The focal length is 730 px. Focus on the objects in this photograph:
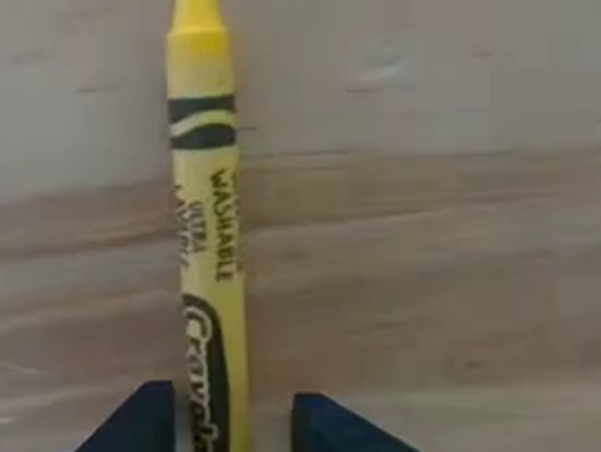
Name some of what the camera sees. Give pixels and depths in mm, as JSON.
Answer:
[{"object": "yellow crayon", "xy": [208, 274], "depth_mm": 99}]

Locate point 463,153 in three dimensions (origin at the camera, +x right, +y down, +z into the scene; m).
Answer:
(0.022, -0.010, 0.106)

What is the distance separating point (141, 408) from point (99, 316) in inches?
0.73

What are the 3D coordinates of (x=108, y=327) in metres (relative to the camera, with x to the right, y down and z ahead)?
(-0.028, 0.015, 0.104)

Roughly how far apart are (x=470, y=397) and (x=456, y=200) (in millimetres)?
31

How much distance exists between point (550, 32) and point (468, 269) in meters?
0.033

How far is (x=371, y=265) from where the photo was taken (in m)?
0.108

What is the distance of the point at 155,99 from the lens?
0.321 ft

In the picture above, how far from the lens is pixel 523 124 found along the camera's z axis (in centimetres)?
10.7

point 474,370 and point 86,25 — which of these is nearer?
point 86,25

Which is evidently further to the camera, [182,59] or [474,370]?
[474,370]

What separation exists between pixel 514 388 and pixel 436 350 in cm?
1.4

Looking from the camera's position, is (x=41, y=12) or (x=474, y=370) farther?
(x=474, y=370)

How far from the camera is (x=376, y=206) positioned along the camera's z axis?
0.349 ft

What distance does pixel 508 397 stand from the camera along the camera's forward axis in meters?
0.117

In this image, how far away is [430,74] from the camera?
103 millimetres

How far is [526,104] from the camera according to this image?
0.106 metres

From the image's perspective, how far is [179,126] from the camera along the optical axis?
9.6cm
